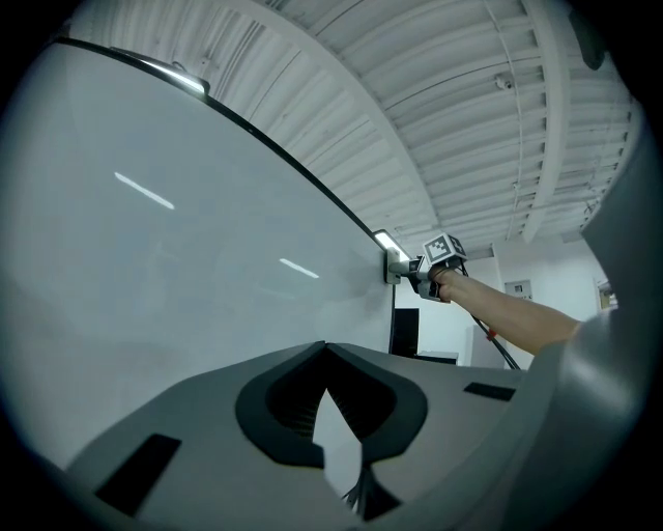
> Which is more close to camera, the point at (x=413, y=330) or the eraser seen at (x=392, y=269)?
The eraser seen at (x=392, y=269)
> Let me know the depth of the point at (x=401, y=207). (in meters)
Around 1.92 m
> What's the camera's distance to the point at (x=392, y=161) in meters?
Around 1.33 m
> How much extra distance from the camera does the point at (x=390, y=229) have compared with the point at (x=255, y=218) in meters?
Around 2.20 m
